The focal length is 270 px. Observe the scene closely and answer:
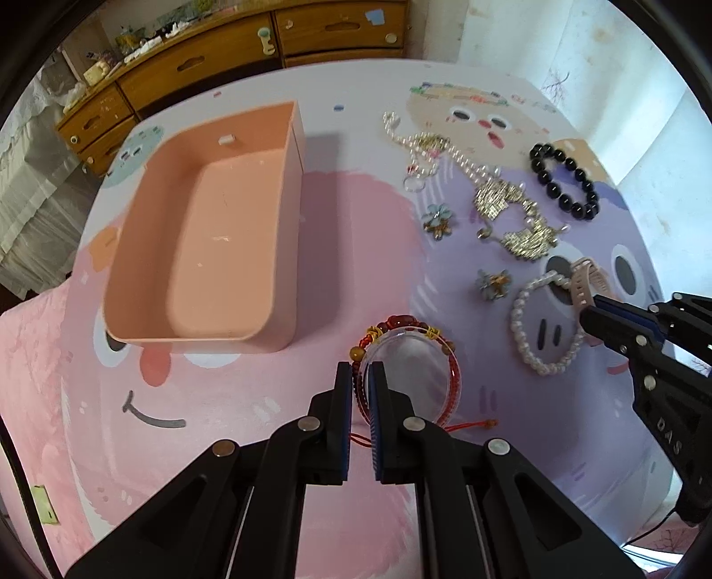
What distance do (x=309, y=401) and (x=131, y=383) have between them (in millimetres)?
144

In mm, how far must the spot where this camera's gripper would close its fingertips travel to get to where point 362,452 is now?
50

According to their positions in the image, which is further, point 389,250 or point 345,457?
point 389,250

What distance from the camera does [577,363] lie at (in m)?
0.145

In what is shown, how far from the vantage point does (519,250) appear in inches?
6.65

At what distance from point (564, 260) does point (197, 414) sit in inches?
11.39

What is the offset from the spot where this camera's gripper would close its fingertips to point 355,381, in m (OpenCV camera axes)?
(0.001, 0.003, -0.005)

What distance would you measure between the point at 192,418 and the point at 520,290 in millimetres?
235

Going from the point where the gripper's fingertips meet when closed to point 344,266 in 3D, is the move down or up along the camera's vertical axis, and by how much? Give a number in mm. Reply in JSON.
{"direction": "up", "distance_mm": 57}

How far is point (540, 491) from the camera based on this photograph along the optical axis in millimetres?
44

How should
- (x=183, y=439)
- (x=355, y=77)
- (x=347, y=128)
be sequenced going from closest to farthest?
1. (x=183, y=439)
2. (x=347, y=128)
3. (x=355, y=77)

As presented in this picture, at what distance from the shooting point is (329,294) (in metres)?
0.166

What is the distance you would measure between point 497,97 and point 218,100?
0.363 meters

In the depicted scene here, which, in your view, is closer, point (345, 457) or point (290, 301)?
point (345, 457)

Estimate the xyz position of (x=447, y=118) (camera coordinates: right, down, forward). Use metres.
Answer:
(0.094, -0.185, 0.221)

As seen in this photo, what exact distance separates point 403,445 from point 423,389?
81 mm

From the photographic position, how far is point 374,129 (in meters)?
0.214

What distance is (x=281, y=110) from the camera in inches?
6.62

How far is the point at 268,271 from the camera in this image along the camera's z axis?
0.171 metres

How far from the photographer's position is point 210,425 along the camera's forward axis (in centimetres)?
14.3

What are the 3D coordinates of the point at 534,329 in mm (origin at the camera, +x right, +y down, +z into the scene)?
(120, 18, 154)

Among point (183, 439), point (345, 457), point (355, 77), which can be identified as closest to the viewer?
point (345, 457)

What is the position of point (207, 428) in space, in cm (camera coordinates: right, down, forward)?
(-9.3, 8.0, 14.2)

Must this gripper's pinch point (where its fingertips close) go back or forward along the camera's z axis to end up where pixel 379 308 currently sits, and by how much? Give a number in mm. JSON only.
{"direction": "forward", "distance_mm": 32}

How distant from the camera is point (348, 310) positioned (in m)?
0.163

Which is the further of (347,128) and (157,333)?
(347,128)

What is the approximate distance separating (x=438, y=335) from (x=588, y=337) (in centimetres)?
13.1
